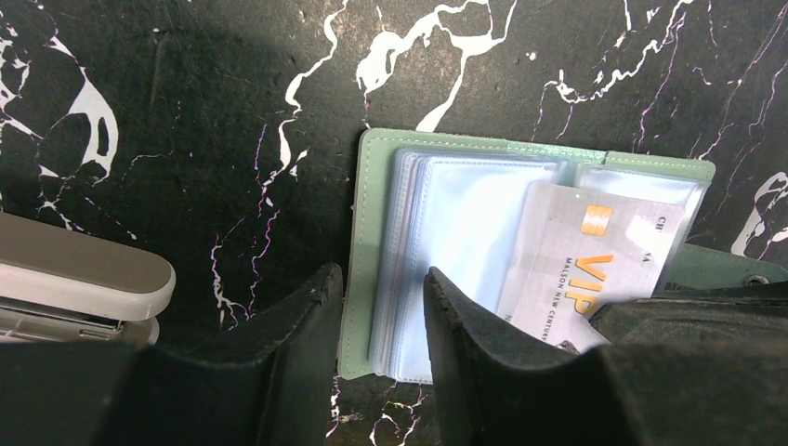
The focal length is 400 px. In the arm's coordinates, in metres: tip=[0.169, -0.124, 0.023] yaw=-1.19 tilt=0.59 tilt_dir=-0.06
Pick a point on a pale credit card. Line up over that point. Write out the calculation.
Pale credit card: at (595, 236)
Spot straight below the gripper: (377, 269)
Gap right in the picture ≈ 0.081 m
Gap up in the picture ≈ 0.013 m
Picture right, in the arm's axes = (cos(yaw), sin(yaw)) = (cos(-1.19), sin(-1.19)) = (0.372, -0.928)
Picture up, in the arm's axes = (-sin(yaw), cos(yaw)) = (0.928, 0.372)
Move = gap right × picture right + gap up × picture up = 0.081 × (0.372, -0.928) + 0.013 × (0.928, 0.372) = (0.042, -0.070) m
Goal = tip + move = (0.169, -0.124) + (0.042, -0.070) = (0.211, -0.194) m
Distance to move = √(0.042² + (-0.070)²) = 0.082 m
Lined up before the move (within 0.02 m)? 0.082 ≥ 0.02, so no
